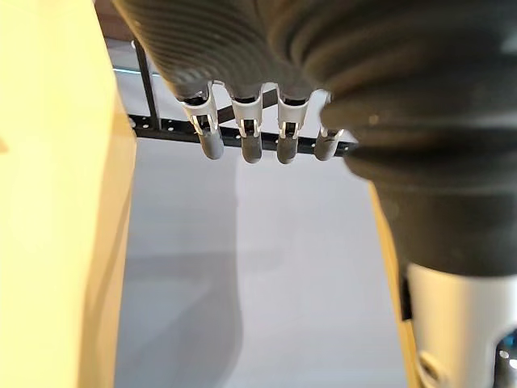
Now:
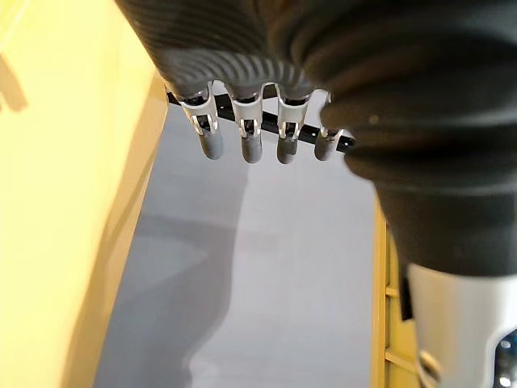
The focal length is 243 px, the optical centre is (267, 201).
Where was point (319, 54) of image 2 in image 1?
on the gripper
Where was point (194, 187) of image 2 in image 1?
[181, 217]
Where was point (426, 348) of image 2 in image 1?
on the gripper
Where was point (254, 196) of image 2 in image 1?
[247, 213]
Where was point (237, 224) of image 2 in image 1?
[235, 246]
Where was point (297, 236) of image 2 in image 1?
[299, 245]
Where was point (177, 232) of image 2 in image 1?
[171, 268]
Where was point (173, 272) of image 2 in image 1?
[175, 314]
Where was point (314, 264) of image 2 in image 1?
[322, 271]
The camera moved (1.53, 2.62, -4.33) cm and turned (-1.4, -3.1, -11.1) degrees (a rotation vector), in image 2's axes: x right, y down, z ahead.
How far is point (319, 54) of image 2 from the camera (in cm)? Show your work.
In image 1: it moves with the camera, so can't triangulate
Depth ≈ 5.9 cm
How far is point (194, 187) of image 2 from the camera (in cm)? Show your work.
In image 1: (181, 217)
Lens distortion: small
Without the rotation = (181, 217) rotated by (1.4, 3.1, 11.1) degrees = (195, 196)
Parallax in y = 196 - 187 = 9 px, too small to triangulate
Depth ≈ 79.8 cm
